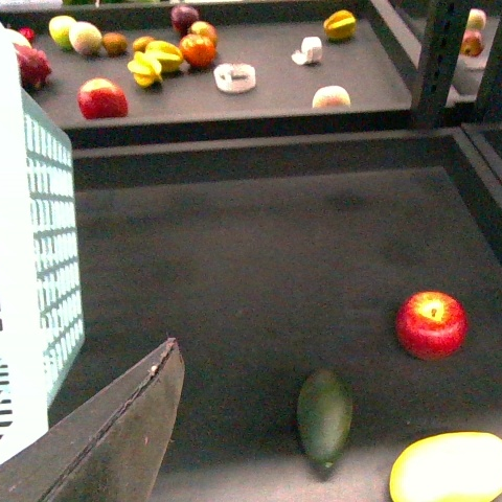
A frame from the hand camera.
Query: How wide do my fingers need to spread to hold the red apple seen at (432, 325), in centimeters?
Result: It measures about 8.2 centimeters.
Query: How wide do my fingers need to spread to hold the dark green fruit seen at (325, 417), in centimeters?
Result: It measures about 5.6 centimeters.
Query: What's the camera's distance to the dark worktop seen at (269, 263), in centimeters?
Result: The depth is 61.3 centimeters.
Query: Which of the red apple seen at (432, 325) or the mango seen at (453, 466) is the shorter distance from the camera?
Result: The mango, I think.
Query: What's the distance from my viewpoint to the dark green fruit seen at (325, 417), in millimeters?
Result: 408 millimeters from the camera.
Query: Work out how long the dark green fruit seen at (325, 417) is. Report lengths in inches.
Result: I make the dark green fruit seen at (325, 417) about 3.8 inches.
